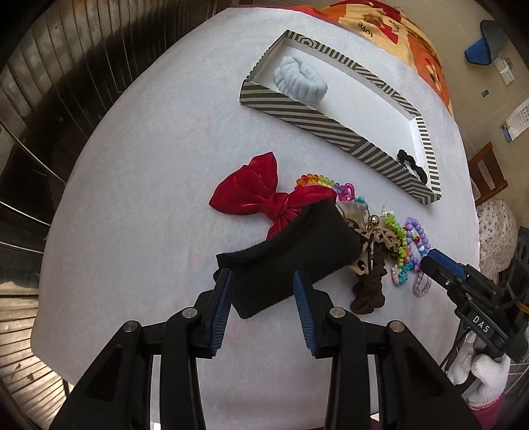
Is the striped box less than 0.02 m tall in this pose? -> nope
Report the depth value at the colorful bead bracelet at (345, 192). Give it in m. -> 0.207 m
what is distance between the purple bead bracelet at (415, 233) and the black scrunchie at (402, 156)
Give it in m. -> 0.122 m
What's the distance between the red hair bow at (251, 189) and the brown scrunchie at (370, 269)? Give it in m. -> 0.117 m
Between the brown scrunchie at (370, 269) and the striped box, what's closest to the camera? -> the brown scrunchie
